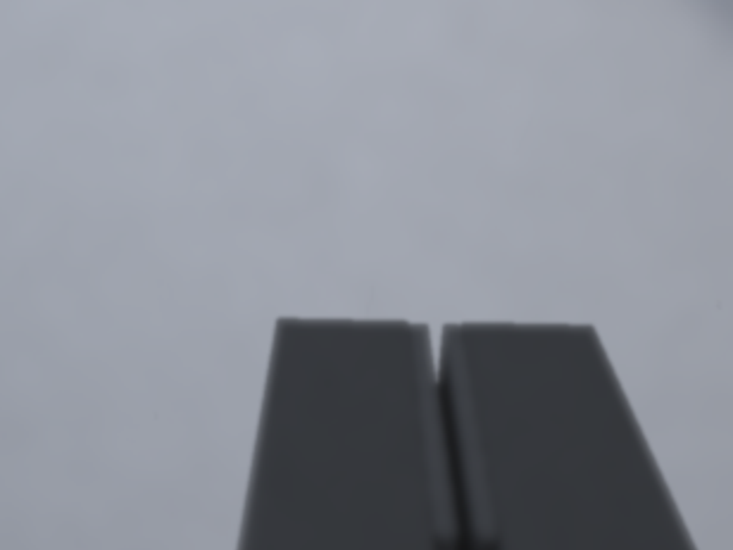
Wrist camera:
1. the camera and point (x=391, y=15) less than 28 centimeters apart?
No
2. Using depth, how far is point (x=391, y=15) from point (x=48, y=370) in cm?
22.0
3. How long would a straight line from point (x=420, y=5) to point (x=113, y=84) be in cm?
13.8
